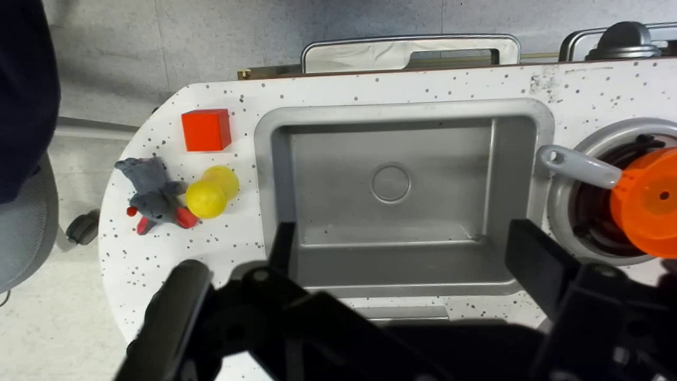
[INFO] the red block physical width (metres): 0.036
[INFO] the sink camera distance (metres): 0.376
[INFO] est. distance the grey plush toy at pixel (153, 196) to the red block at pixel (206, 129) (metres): 0.076
